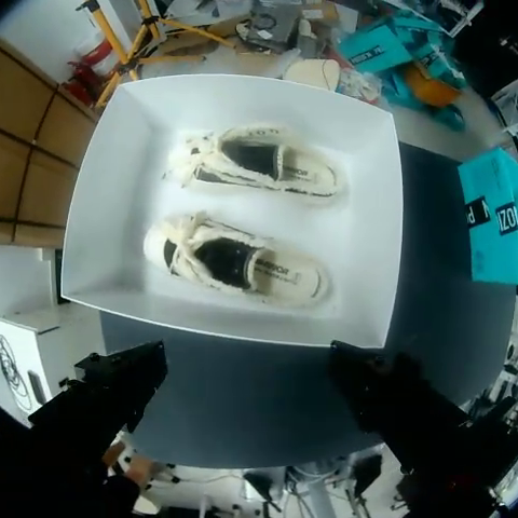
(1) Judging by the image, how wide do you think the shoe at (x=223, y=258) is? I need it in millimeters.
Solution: 71 mm
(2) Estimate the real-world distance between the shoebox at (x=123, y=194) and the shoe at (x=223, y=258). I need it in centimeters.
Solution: 19.7 cm
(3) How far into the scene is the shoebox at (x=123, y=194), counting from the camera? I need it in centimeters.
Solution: 30.8 cm
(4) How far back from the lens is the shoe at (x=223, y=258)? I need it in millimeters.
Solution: 276 mm
